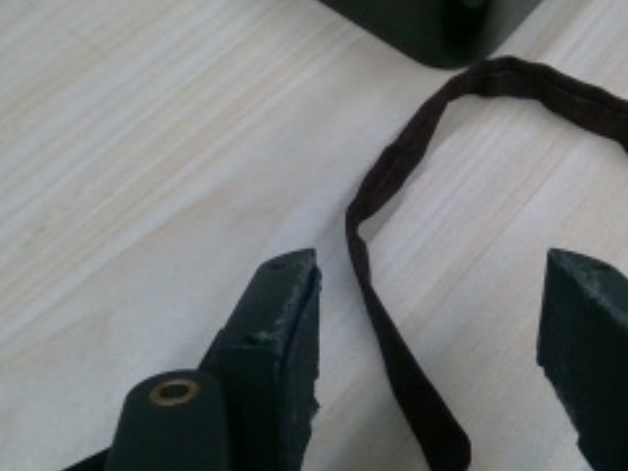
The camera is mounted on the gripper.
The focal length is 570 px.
which farther the spot at pixel [527, 443] vs the black-rimmed tray near [417, 3]	black-rimmed tray near [417, 3]
true distance the spot at pixel [325, 404] to the spot at pixel [527, 443] (centimetres)	4.9
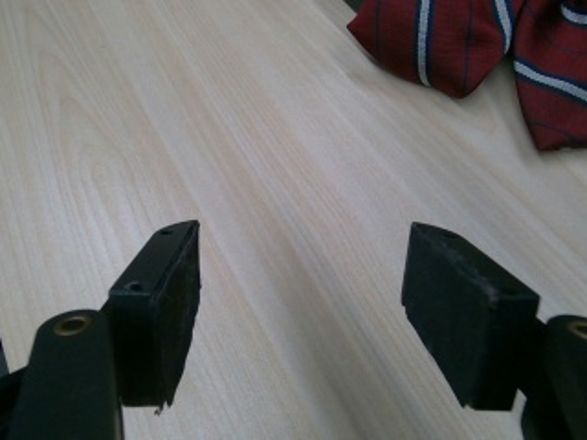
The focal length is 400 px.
which farther the spot at pixel [443, 330] vs the spot at pixel [50, 193]	spot at pixel [50, 193]
true distance the spot at pixel [331, 248] to the spot at pixel [461, 255] (centimetres)	9.1
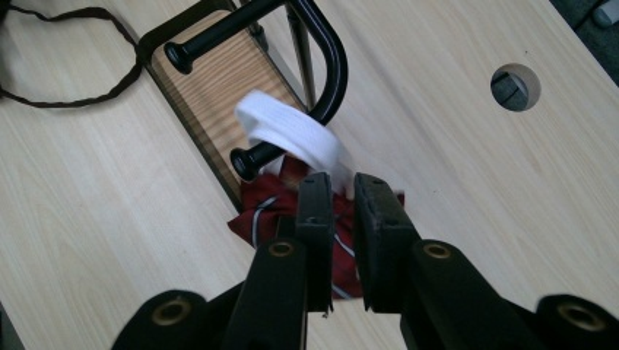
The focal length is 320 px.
which farther the end peg near [250, 162] vs the bow near [256, 212]	bow
true distance the spot at pixel [329, 108] to the end peg near [250, 162] (centimetres)	3.3
